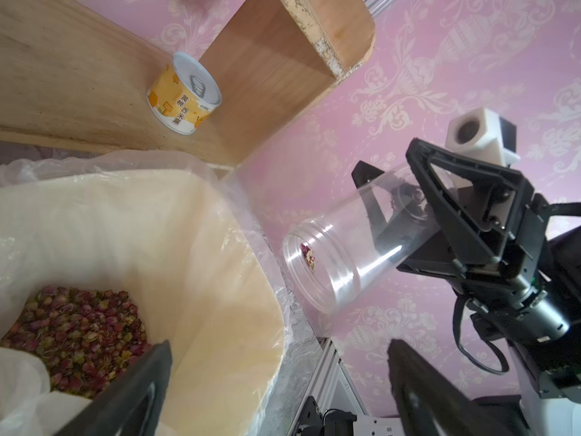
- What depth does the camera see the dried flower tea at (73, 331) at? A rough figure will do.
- 28 centimeters
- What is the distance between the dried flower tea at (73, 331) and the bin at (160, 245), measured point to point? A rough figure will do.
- 14 centimeters
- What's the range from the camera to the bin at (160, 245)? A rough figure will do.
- 29 centimeters
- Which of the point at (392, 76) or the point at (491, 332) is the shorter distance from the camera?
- The point at (491, 332)
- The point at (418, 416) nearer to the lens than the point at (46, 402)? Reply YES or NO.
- YES
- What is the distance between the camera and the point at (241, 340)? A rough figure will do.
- 26 centimeters
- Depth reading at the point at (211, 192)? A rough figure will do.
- 25 centimeters
